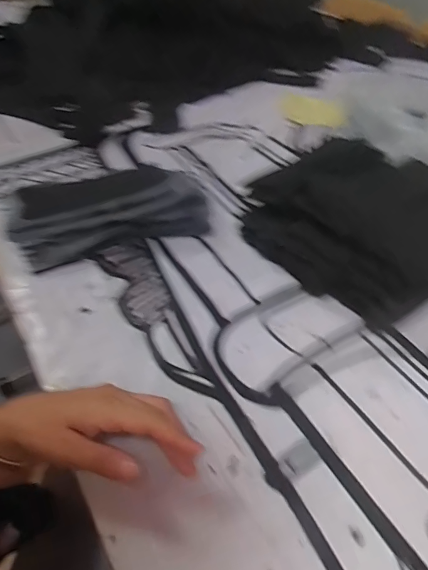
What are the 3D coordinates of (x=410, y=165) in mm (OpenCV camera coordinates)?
(245, -150, 530)

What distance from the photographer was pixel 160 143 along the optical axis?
0.82 metres

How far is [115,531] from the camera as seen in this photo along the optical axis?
1.079 feet

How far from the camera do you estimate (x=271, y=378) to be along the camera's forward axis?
1.399 ft

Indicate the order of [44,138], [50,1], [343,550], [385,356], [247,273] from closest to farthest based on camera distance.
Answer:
[343,550] < [385,356] < [247,273] < [44,138] < [50,1]

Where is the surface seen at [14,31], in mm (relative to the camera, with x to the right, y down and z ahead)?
(-587, -744, 1245)

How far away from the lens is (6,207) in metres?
0.64

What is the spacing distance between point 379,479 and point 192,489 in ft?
0.52

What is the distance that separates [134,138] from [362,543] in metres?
0.75

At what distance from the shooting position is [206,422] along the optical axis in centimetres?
39.6

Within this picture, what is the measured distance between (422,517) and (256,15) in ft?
4.24

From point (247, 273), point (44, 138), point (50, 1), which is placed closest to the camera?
point (247, 273)

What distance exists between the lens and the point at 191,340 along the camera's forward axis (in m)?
0.46

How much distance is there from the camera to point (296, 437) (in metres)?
0.38

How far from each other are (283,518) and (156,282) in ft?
0.98

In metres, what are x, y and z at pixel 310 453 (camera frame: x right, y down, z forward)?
(0.085, 0.148, 0.373)

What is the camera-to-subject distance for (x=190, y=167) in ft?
2.40

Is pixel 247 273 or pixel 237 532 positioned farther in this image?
pixel 247 273

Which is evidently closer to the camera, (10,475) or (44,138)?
(10,475)

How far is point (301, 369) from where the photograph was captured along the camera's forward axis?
0.44 metres

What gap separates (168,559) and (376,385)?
0.801ft

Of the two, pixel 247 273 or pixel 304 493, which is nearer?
pixel 304 493

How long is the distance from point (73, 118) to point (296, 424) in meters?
0.85
